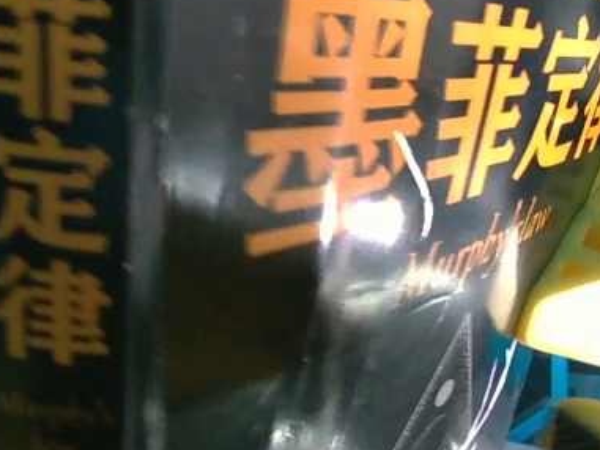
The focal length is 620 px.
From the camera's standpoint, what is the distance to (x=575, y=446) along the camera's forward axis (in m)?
0.077

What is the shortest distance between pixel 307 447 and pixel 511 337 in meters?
0.080

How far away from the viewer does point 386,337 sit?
0.282 feet

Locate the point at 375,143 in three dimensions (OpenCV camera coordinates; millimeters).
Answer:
(8, -9, 68)

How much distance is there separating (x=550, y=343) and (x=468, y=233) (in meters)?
0.068

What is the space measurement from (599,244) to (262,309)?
0.388ft

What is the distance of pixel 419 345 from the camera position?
0.096 meters

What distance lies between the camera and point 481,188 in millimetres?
95

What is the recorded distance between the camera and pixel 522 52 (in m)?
0.090

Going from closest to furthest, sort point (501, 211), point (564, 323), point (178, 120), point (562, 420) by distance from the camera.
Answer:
point (178, 120)
point (562, 420)
point (501, 211)
point (564, 323)

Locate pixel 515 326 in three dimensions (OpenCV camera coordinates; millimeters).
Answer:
(51, 24, 144)

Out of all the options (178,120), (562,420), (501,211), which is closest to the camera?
(178,120)

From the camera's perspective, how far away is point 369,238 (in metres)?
0.073

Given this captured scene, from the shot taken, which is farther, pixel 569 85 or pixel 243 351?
pixel 569 85

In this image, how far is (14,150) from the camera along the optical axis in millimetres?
46

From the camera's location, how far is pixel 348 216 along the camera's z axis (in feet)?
0.224

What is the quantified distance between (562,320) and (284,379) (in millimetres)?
101

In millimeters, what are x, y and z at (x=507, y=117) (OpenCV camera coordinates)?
(32, -17, 94)

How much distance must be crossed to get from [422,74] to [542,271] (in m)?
0.091

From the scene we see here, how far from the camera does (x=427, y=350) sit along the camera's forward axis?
10.0cm

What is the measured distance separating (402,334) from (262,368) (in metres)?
0.032

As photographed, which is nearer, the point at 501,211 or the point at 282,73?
the point at 282,73
